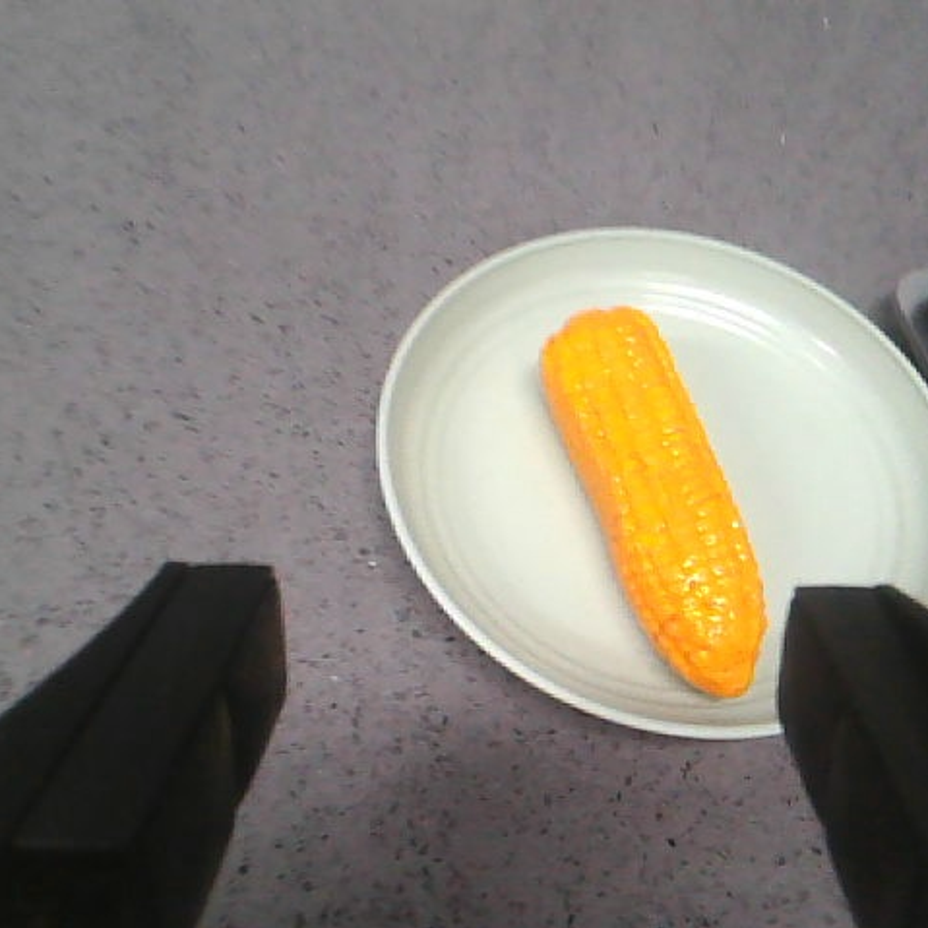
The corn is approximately 41 mm in width.
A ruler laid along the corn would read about 132 mm.
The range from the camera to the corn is 309 mm.
